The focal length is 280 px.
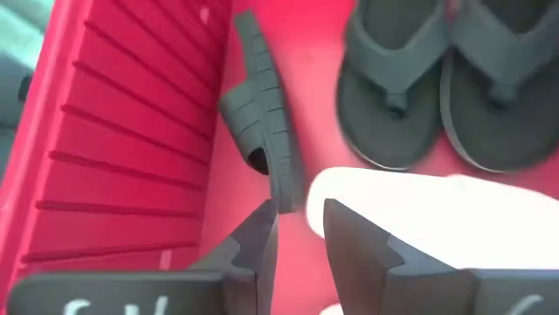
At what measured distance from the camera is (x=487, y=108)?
0.26m

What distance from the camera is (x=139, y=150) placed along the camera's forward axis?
25.1 cm

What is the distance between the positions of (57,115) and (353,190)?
25.1 centimetres

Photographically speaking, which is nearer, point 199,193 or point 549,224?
point 549,224

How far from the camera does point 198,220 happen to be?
342 millimetres

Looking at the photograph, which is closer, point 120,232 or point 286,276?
point 120,232

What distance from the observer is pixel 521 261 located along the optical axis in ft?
0.74

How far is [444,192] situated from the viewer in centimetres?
25.3

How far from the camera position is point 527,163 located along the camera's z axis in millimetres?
251

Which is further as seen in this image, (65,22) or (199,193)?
(199,193)

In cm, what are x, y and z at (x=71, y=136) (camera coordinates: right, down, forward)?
(-14.0, -1.6, 19.1)

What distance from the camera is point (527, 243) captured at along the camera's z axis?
8.98 inches

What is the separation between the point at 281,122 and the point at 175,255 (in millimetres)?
185

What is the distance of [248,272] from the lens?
2.08 inches

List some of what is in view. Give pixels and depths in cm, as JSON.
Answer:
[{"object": "pink slides", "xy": [419, 210], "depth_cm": 26.1}]

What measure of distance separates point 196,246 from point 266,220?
0.937 feet

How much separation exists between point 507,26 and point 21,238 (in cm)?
40.8

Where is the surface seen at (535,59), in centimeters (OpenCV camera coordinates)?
(21.4, -8.4, 23.1)
